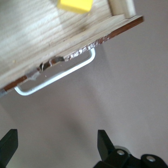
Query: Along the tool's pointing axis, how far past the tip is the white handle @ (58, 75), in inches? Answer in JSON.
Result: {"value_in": 4.0}
